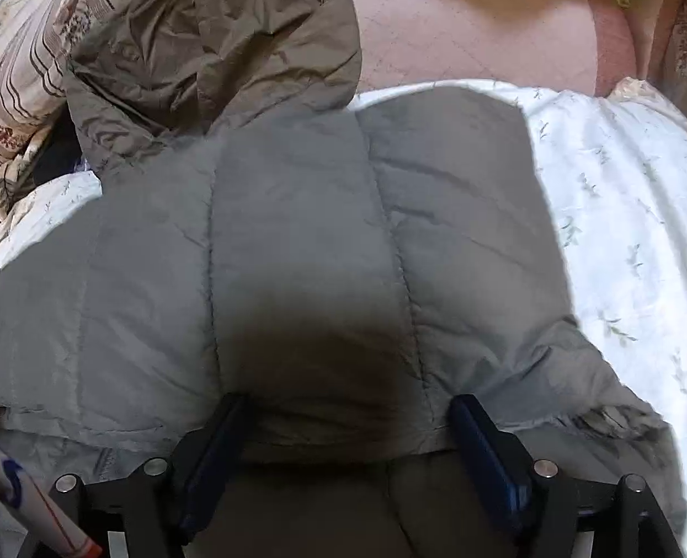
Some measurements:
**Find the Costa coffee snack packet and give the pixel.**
I don't see the Costa coffee snack packet anywhere in the frame.

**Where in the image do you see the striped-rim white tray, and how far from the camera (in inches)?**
There isn't a striped-rim white tray in this view.

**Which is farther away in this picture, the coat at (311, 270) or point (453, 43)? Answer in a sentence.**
It would be point (453, 43).

